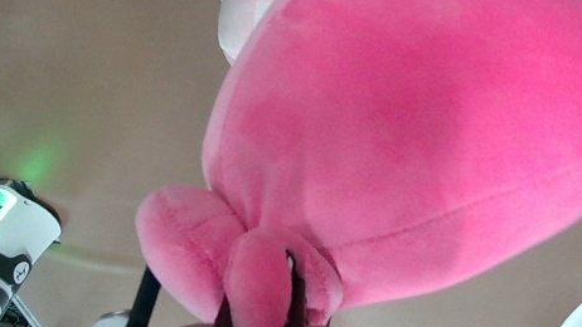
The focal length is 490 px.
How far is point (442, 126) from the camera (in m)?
0.174
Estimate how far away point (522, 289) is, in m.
0.846
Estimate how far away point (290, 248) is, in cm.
14.6
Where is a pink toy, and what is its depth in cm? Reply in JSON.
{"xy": [426, 112], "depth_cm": 17.6}
